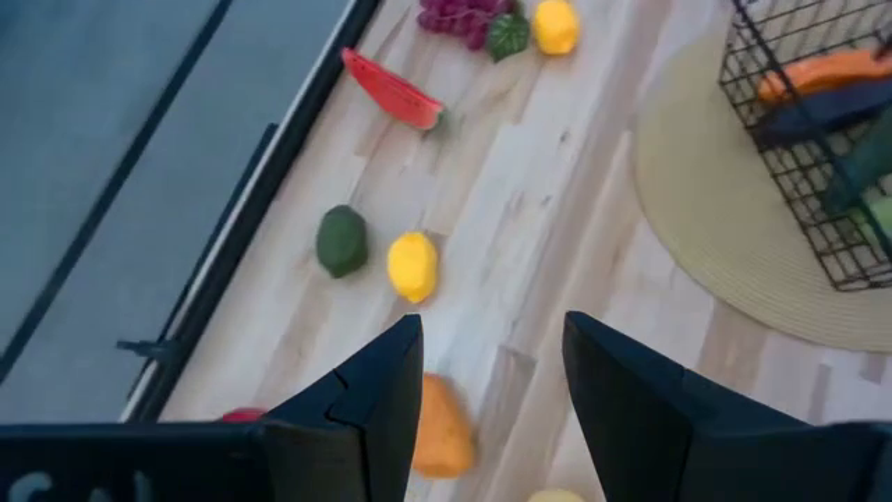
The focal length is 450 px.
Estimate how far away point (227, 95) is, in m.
1.80
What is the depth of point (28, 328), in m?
1.68
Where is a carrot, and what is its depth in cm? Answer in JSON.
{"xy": [818, 74], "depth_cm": 42.2}
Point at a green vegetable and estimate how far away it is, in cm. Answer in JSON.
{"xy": [342, 244], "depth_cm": 46.5}
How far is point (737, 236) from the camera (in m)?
0.43
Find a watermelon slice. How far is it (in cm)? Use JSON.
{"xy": [397, 96], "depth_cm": 49.8}
